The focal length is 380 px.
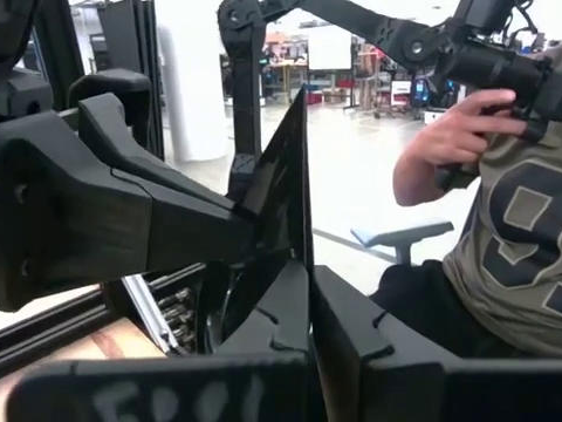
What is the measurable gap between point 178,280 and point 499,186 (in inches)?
22.42

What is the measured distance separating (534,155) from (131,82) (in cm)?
67.0

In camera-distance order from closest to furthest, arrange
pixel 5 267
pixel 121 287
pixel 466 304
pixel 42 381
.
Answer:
pixel 42 381 < pixel 5 267 < pixel 121 287 < pixel 466 304

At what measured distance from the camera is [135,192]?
122 millimetres

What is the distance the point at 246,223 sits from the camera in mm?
136

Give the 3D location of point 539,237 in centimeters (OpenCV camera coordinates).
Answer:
(42.2, 4.3, 61.8)

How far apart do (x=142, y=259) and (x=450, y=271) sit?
0.77m

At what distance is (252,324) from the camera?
0.07m

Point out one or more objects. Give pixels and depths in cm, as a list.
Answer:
- numbered shirt (556, 235): 59.7 cm

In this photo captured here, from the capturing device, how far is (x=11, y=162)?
10.6cm

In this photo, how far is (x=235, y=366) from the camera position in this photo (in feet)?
0.12

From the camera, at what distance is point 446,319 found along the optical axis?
0.71 metres

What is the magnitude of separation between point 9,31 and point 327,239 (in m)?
1.81

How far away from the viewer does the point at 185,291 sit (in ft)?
1.87

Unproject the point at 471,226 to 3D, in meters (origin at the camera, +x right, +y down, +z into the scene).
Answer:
(0.384, 0.032, 0.766)

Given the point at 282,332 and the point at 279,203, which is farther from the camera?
the point at 279,203

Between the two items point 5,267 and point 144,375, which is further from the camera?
point 5,267

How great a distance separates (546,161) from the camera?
619 mm
